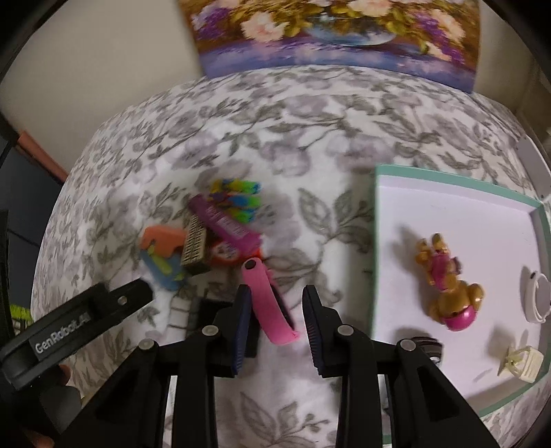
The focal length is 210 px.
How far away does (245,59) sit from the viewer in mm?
306

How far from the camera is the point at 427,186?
162mm

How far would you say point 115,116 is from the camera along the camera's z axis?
1.457 feet

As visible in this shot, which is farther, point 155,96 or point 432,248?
point 155,96

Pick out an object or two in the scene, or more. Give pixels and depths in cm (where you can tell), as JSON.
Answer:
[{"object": "tray", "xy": [427, 179], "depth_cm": 15.7}, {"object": "white ring", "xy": [532, 294]}, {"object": "pink band", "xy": [267, 306]}, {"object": "dog toy", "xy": [447, 286], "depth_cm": 10.4}]

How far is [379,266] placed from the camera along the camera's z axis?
15.6cm

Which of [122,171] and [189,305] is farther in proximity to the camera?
[122,171]

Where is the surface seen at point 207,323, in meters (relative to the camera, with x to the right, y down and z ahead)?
(-0.043, 0.055, 0.122)

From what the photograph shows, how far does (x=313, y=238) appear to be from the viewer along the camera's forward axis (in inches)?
7.05

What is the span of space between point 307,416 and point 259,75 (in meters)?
0.484

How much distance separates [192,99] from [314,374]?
459 millimetres

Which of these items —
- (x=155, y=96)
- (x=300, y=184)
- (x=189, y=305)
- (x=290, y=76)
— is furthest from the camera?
(x=155, y=96)

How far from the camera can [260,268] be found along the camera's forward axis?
0.140 metres

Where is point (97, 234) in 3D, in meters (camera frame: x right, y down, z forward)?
(-0.278, -0.004, 0.248)

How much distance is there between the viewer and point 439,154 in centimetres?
18.0

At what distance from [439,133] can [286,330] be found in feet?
0.966

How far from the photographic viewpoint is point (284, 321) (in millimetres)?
126

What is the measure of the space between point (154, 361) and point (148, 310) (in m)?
0.159
